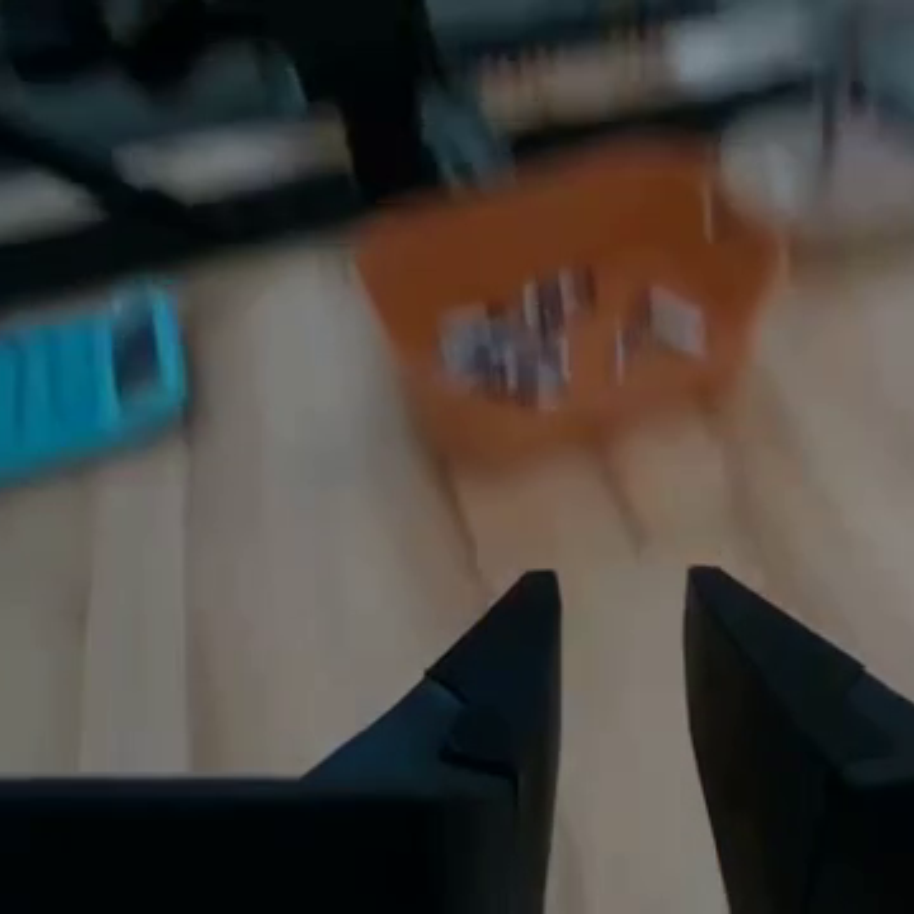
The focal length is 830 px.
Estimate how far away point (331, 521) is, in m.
0.417
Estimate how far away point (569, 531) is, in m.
0.401
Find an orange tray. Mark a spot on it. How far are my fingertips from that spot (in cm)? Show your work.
Where the fingertips would meet: at (605, 604), depth ~ 10.9 cm
Orange tray: at (549, 280), depth ~ 50.6 cm
Forward = object depth - fingertip depth = 50.6 - 10.9 = 39.7 cm
Right of the fingertips ~ 0.5 cm
Down from the fingertips ~ -13.0 cm
Total distance = sqrt(forward**2 + right**2 + down**2) = sqrt(39.7**2 + 0.5**2 + (-13.0)**2) = 41.8 cm
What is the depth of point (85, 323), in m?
0.500
